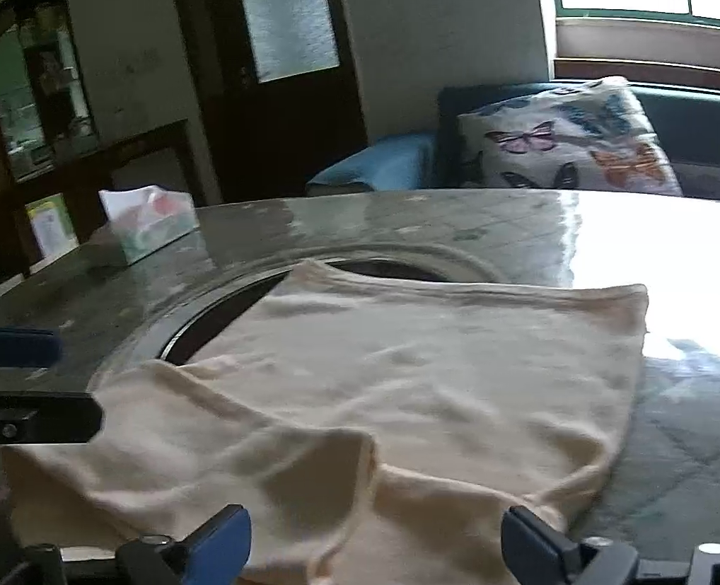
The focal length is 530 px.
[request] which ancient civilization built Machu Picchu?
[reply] the Inca
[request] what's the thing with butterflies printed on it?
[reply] a cushion
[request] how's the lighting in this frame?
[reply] The room is fairly dim, with strong glare on the right side of the tabletop.
[request] What depth does the camera see the cream garment at (433, 393) at? Answer in millimetres.
[reply] 276 mm
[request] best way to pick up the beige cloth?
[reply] pinch an edge or corner, lift gently
